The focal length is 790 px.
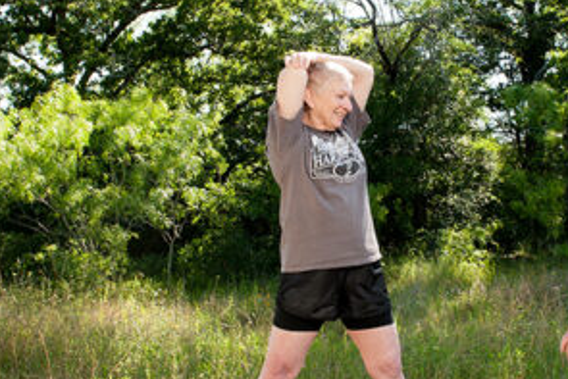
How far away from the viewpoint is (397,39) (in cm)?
1954

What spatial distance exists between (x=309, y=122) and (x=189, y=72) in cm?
2084

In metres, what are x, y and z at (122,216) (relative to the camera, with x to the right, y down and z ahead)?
(-2.92, 0.51, 14.63)

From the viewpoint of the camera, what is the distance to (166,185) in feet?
48.8

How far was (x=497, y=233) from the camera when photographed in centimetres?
2031

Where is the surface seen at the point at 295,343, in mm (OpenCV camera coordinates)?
(59, 769, 3886)

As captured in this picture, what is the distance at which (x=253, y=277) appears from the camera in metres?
18.7

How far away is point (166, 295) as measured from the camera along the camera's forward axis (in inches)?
551

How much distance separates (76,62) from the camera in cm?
2352

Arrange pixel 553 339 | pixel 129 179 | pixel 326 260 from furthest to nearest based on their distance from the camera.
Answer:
pixel 129 179
pixel 553 339
pixel 326 260

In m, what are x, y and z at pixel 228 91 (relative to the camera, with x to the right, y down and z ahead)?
(-1.63, -2.91, 24.02)

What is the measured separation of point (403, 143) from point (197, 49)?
7.99m

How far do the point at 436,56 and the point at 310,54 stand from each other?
16.0 meters

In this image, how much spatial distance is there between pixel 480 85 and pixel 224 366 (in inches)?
779

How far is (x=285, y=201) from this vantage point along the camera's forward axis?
391cm

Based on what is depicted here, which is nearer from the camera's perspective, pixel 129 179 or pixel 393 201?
pixel 129 179

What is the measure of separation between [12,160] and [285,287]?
10.4m

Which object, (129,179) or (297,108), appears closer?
(297,108)

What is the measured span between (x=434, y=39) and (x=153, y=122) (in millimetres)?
8126

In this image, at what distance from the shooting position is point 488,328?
25.1 ft

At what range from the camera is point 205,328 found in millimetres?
8895

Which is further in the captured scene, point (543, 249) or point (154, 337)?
point (543, 249)

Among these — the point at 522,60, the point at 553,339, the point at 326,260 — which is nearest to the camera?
the point at 326,260
